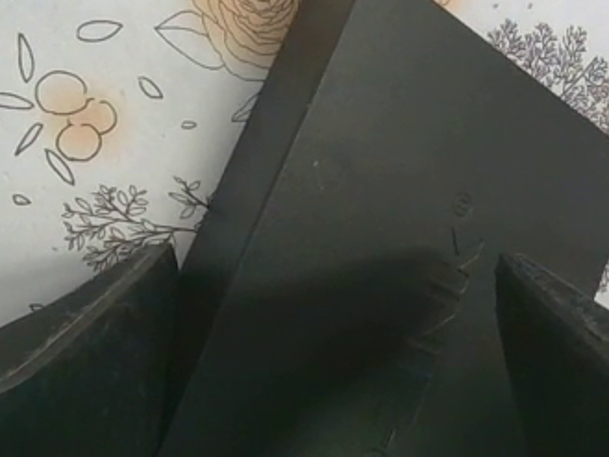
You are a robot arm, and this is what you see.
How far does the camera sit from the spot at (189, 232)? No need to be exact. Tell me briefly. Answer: Close to 16 centimeters.
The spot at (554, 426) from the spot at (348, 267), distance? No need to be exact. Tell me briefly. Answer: Close to 5 centimeters.
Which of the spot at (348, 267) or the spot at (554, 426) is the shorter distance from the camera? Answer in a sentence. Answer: I'd say the spot at (554, 426).
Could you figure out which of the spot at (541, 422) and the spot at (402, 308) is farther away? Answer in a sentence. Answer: The spot at (402, 308) is deeper.
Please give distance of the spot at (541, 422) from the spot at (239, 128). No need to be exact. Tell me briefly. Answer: Just about 9 centimeters.
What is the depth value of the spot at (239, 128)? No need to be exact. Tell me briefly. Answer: Close to 16 centimeters.
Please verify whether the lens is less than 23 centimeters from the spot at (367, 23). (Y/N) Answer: Y
